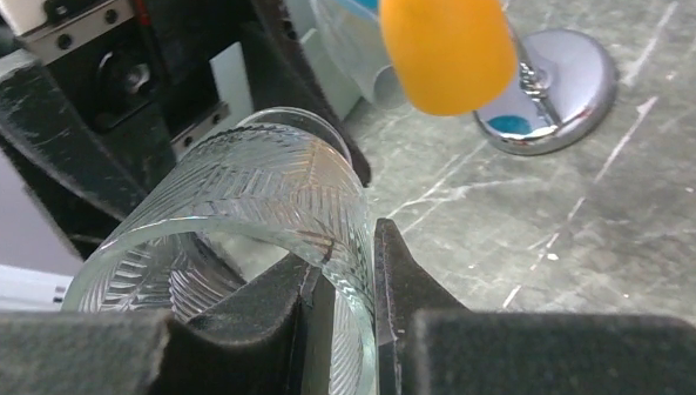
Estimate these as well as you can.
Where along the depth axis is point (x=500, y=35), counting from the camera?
30.8 cm
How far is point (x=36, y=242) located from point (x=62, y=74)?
65.5 cm
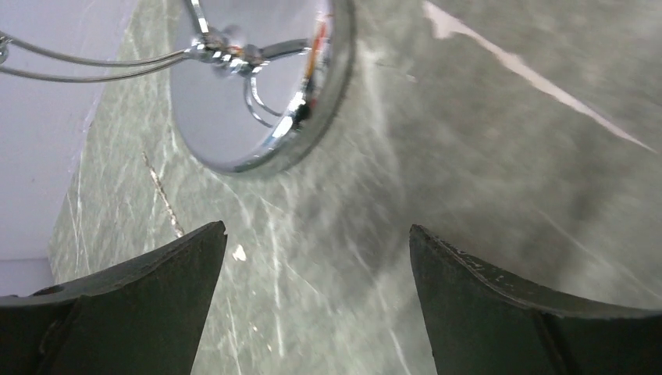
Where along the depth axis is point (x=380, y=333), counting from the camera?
16.3 cm
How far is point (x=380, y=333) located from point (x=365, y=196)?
6.7 cm
